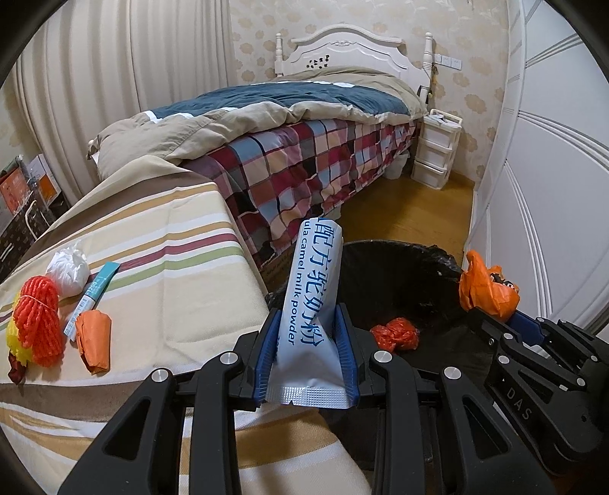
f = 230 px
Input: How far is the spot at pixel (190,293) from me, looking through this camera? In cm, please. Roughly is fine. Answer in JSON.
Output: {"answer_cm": 16}
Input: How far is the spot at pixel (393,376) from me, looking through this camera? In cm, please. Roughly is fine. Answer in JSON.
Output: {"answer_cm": 6}
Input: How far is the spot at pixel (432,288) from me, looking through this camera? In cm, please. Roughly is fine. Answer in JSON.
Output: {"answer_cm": 30}
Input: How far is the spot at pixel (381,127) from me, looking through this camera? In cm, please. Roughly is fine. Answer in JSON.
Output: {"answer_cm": 97}
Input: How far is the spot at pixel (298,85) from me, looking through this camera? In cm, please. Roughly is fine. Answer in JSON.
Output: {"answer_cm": 119}
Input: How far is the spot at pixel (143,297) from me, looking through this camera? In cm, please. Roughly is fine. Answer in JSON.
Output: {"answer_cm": 15}
